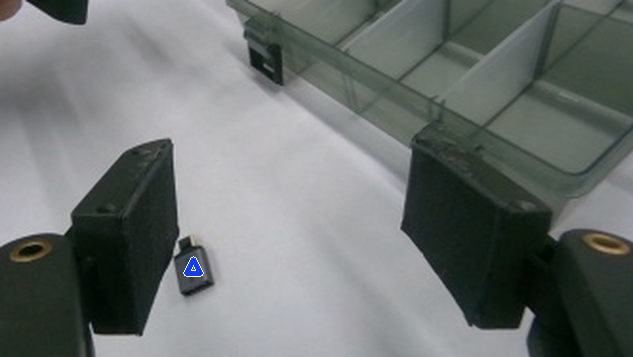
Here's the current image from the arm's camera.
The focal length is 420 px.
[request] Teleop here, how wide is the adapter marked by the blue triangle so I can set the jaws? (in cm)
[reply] 1.5 centimetres
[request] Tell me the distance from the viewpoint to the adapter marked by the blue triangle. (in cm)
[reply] 17.8 centimetres
